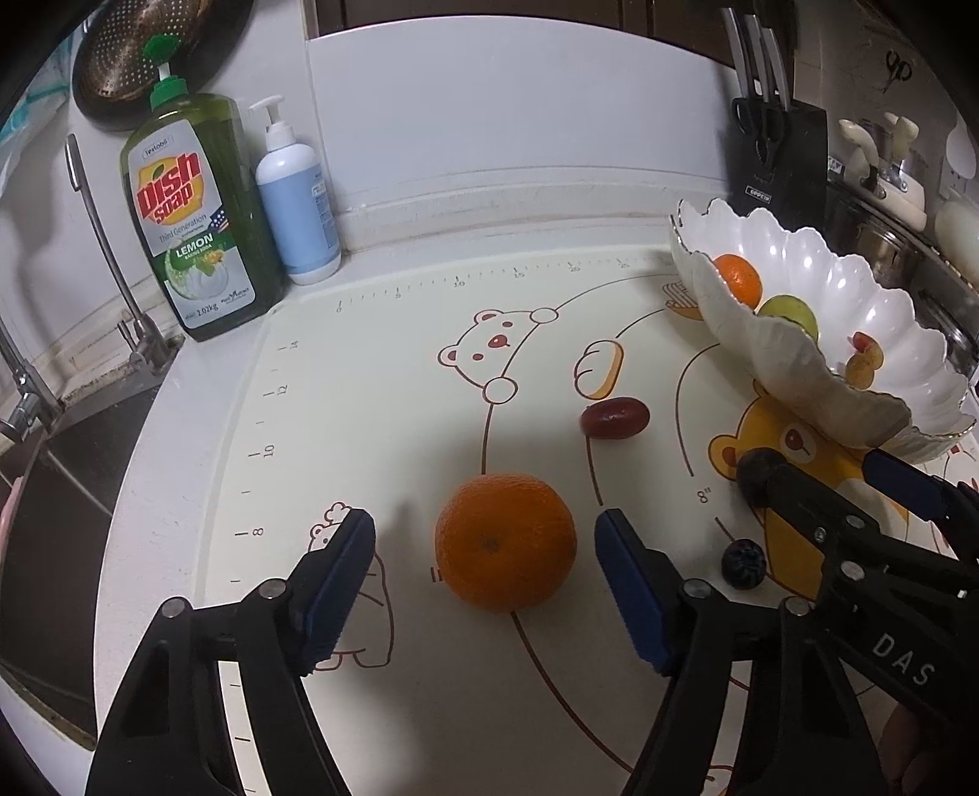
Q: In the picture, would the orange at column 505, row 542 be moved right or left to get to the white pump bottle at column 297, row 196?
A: Left.
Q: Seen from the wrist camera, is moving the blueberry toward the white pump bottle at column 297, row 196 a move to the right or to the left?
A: Left.
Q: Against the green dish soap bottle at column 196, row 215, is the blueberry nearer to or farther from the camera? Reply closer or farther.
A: Closer.
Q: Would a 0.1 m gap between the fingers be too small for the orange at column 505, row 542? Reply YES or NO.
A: NO.
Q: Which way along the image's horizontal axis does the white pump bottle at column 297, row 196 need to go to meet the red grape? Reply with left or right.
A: Right.
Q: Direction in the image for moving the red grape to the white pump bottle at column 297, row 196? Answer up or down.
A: Up.
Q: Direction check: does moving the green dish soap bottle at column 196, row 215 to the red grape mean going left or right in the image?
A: Right.
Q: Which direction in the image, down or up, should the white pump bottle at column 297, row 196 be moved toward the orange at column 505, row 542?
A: Down.
